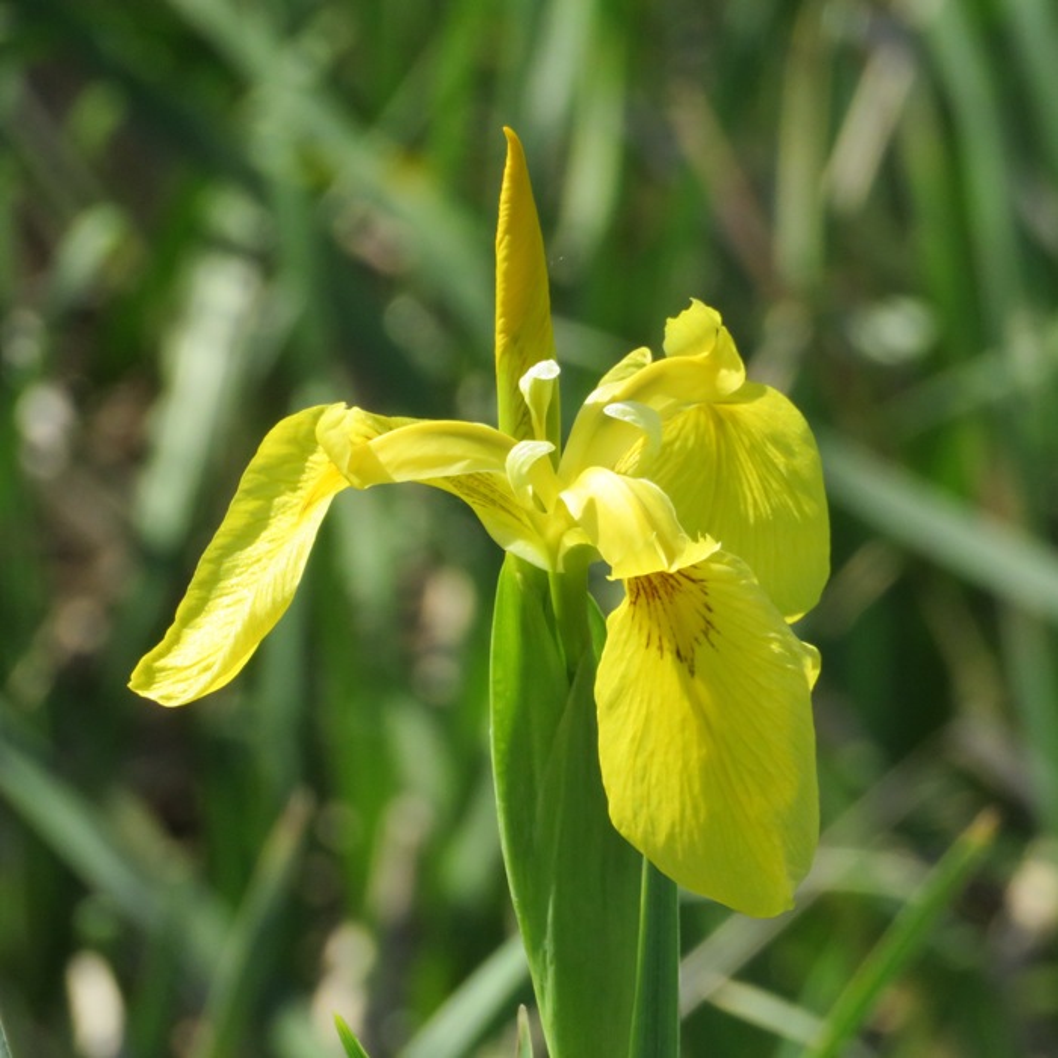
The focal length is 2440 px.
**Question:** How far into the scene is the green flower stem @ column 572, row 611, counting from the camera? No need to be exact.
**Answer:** Estimated at 32 cm.

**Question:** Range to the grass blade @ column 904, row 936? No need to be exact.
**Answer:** 37 cm, roughly.

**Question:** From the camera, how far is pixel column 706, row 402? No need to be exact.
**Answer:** Around 34 cm.

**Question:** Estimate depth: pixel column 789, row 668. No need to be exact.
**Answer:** It's 29 cm away.

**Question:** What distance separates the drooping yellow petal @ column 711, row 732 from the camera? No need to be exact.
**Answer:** Approximately 29 cm.

